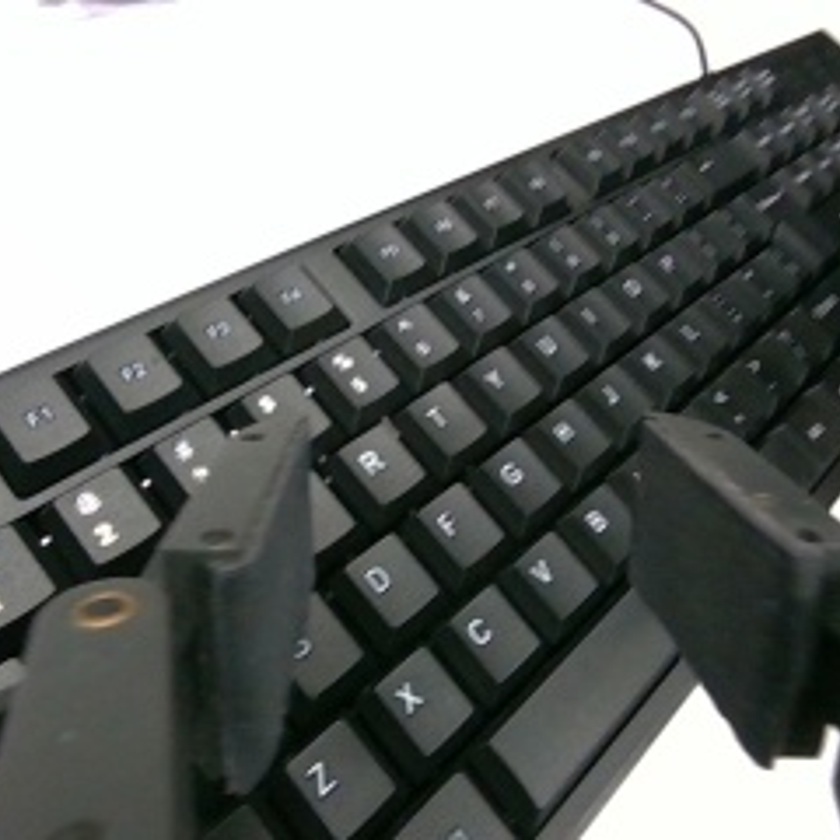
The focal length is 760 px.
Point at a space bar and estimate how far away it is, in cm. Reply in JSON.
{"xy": [533, 761], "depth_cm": 13.1}
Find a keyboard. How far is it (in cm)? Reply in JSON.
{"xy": [663, 267], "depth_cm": 21.1}
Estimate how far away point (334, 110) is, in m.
0.238
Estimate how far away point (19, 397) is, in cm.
13.3
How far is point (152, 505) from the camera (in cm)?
13.3
